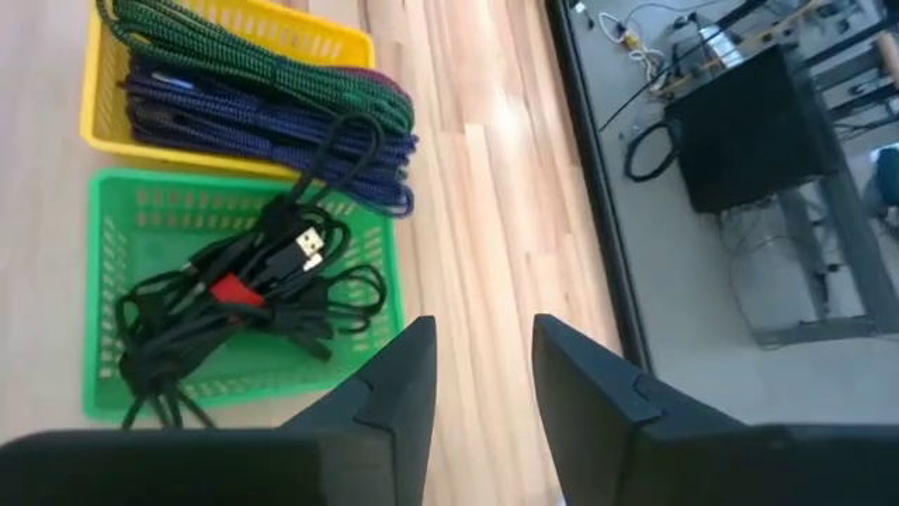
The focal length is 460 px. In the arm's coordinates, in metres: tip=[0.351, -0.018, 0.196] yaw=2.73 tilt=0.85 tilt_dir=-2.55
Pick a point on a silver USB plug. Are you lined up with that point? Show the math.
Silver USB plug: at (311, 250)
Spot straight below the gripper: (302, 375)
Gap right in the picture: about -0.004 m
Gap up in the picture: about 0.069 m
Picture right, in the arm's axes = (cos(yaw), sin(yaw)) = (cos(2.73), sin(2.73)) = (-0.916, 0.400)
Picture up, in the arm's axes = (-sin(yaw), cos(yaw)) = (-0.400, -0.916)
Move = gap right * picture right + gap up * picture up = -0.004 * (-0.916, 0.400) + 0.069 * (-0.400, -0.916) = (-0.024, -0.065) m
Goal = tip + move = (0.351, -0.018) + (-0.024, -0.065) = (0.327, -0.083) m
Distance to move = sqrt((-0.024)^2 + (-0.065)^2) = 0.069 m
Lined up (within 0.02 m)? 0.069 >= 0.02, so no
